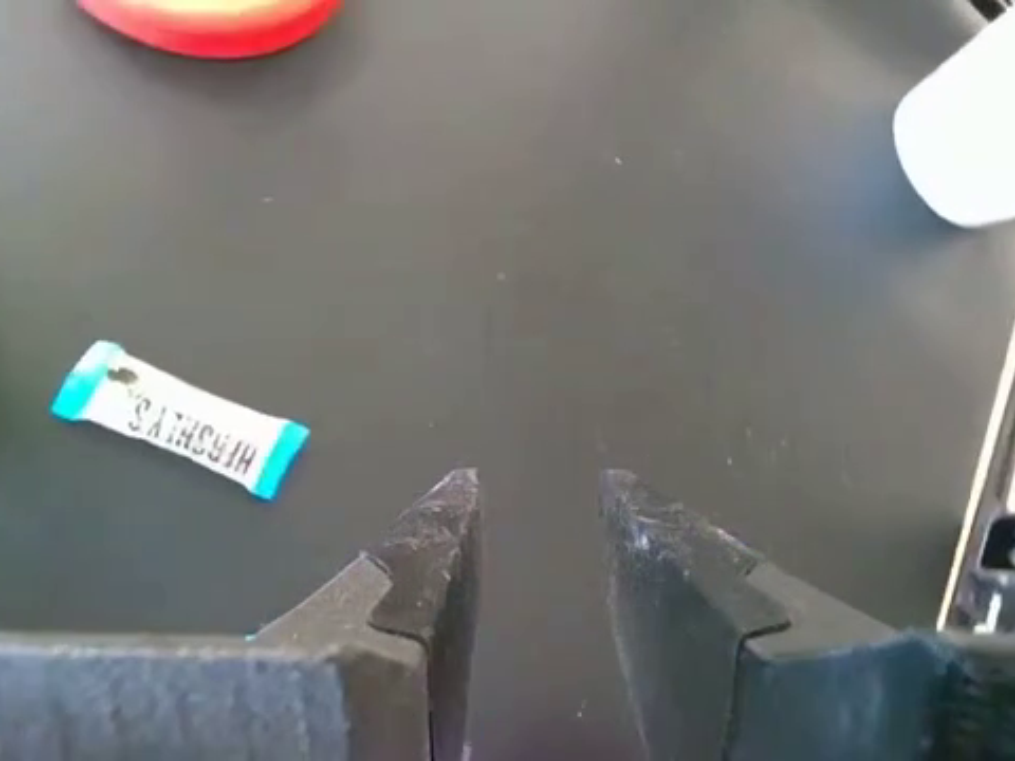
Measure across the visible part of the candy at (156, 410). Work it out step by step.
Actual span ≈ 9.4 cm
Edges: (71, 373), (286, 467)
Span in the image = √((286 - 71)² + (467 - 373)²) = 235 px
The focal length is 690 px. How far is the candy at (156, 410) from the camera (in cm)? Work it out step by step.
Distance from the camera = focal length × actual span / span in the image = 690 × 9.4 / 235 = 27.6 cm
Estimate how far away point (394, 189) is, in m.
0.351
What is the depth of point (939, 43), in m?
0.544
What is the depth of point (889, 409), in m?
0.430
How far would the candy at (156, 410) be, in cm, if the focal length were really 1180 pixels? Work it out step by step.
Distance from the camera = focal length × actual span / span in the image = 1180 × 9.4 / 235 = 47.2 cm
